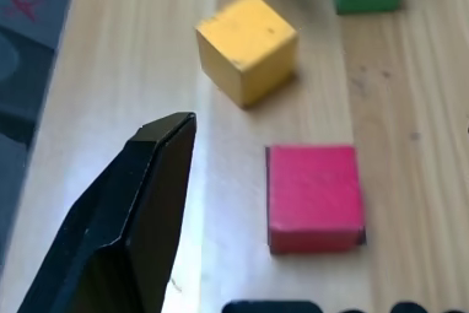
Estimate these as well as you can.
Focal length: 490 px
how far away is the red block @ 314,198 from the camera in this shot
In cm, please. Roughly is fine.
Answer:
Its depth is about 21 centimetres.
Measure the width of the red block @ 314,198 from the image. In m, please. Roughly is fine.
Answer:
0.04 metres, roughly.
